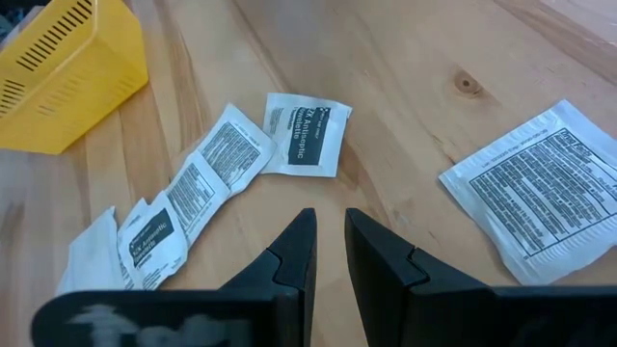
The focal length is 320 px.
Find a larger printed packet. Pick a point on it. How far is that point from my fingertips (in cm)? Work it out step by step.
Where the fingertips would meet: pixel (337, 226), depth ≈ 10.9 cm
Larger printed packet: pixel (540, 208), depth ≈ 11.6 cm
Forward = object depth − fingertip depth = 11.6 − 10.9 = 0.7 cm
Right of the fingertips ≈ 7.6 cm
Down from the fingertips ≈ -0.5 cm
Straight-line distance = √(forward² + right² + down²) = √(0.7² + 7.6² + (-0.5)²) = 7.6 cm
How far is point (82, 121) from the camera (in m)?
0.271
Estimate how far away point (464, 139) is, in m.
0.137
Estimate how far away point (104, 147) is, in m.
0.267
